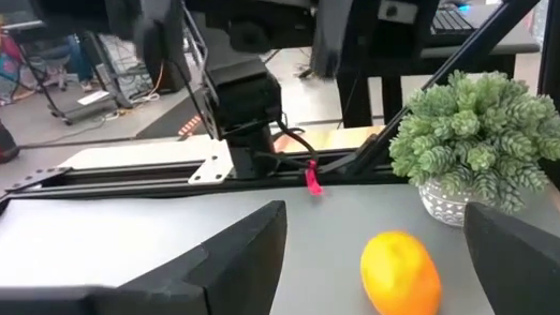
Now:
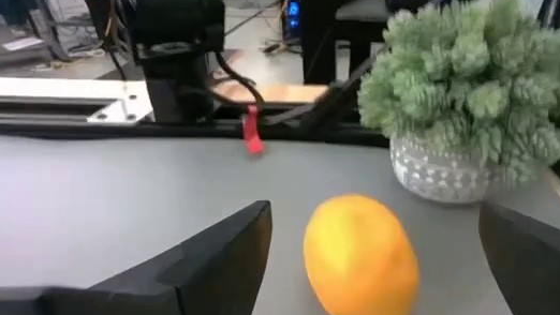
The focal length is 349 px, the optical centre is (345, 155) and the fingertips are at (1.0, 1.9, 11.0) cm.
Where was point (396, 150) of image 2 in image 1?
[422, 190]
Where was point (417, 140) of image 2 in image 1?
[437, 183]
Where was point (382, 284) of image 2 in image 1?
[414, 292]
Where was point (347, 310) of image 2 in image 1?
[392, 312]
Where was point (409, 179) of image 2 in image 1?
[434, 211]
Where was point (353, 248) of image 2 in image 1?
[392, 268]
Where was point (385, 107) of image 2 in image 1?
[410, 161]
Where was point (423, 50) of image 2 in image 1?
[433, 118]
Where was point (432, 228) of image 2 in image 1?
[455, 248]
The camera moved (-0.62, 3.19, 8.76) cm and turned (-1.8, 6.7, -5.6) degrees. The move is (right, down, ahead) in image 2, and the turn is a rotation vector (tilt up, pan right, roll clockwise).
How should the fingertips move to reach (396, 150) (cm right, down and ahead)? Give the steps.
In image 1: (422, 190)
Lens distortion: small
Corrected for the turn = (422, 190) rotated by (1.8, -6.7, 5.6) degrees = (377, 184)
Shift in y = 184 − 150 = 34 px
Pixels from centre = 184 − 155 = 29 px
Depth = (focal length × move down − pixels from centre × move ahead) ÷ shift = (349 × 3.19 − 29 × 8.76) ÷ 34 = (1113.31 − 254.04) ÷ 34 = 859.27 ÷ 34 = 25.3 cm
Right of the camera = (x − centre x) × depth ÷ focal length = (396 − 345) × 25.3 ÷ 349 = 3.7 cm
Down from the camera = (y − centre y) × depth ÷ focal length = (150 − 155) × 25.3 ÷ 349 = -0.4 cm
From the fingertips = (right, down, depth) − fingertips = (3.7, -0.4, 25.3) − (1.0, 1.9, 11.0) = (2.7, -2.3, 14.3) cm
Between the fingers? no
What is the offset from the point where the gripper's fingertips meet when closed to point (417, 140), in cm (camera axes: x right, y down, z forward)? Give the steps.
In image 1: (437, 183)
Lens distortion: small
Corrected for the turn = (437, 183) rotated by (1.8, -6.7, 5.6) degrees = (392, 178)
Shift in y = 178 − 140 = 38 px
Pixels from centre = 178 − 155 = 23 px
Depth = (focal length × move down − pixels from centre × move ahead) ÷ shift = (349 × 3.19 − 23 × 8.76) ÷ 38 = (1113.31 − 201.48) ÷ 38 = 911.83 ÷ 38 = 24.0 cm
Right of the camera = (x − centre x) × depth ÷ focal length = (417 − 345) × 24.0 ÷ 349 = 5.0 cm
Down from the camera = (y − centre y) × depth ÷ focal length = (140 − 155) × 24.0 ÷ 349 = -1.0 cm
From the fingertips = (right, down, depth) − fingertips = (5.0, -1.0, 24.0) − (1.0, 1.9, 11.0) = (4.0, -2.9, 13.0) cm
Between the fingers? no
